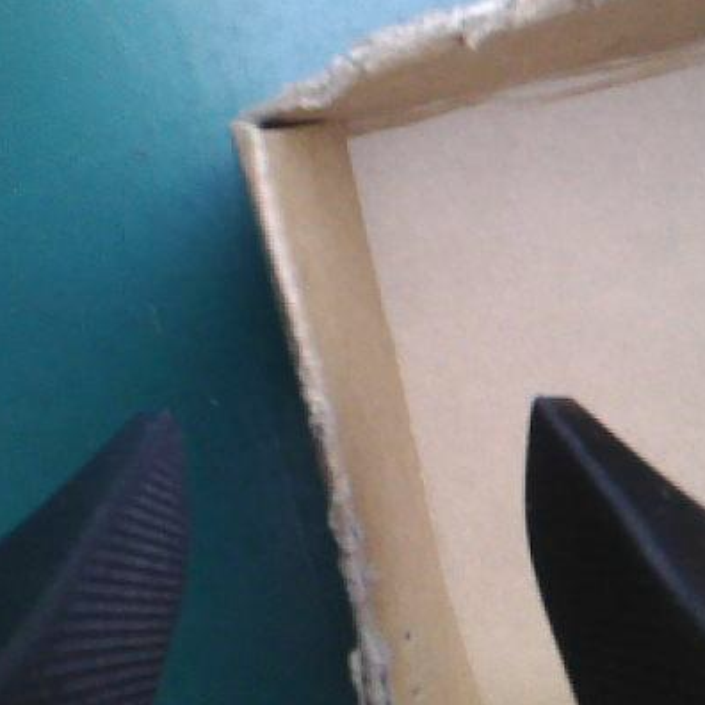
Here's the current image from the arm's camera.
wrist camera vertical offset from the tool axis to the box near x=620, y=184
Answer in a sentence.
You need 2 mm up.
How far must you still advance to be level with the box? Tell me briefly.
Something like 122 mm.
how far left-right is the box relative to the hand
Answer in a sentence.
It's 72 mm right.
